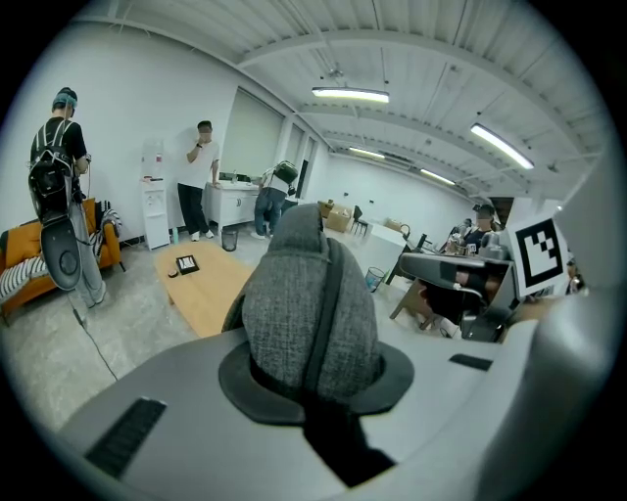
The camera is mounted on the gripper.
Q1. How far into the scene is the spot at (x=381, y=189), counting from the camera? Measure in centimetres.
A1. 489.4 cm

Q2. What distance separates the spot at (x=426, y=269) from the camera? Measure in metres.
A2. 0.136 m

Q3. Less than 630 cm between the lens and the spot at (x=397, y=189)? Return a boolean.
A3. True

